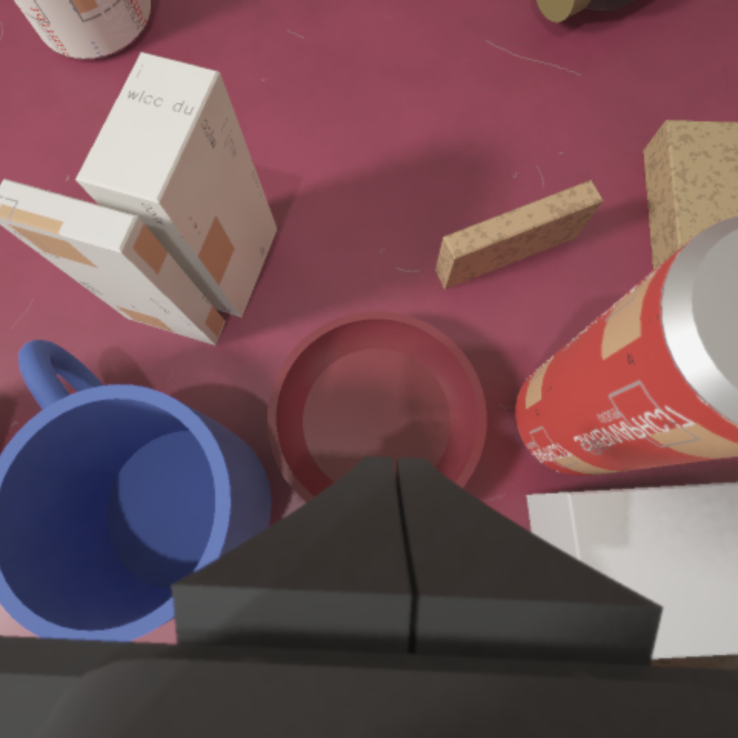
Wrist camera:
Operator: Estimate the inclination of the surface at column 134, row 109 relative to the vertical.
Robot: 90°
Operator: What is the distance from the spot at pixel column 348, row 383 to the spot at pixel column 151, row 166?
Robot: 12 cm
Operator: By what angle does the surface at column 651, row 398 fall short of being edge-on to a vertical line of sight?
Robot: 0°
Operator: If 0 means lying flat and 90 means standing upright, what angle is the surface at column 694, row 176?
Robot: 0°
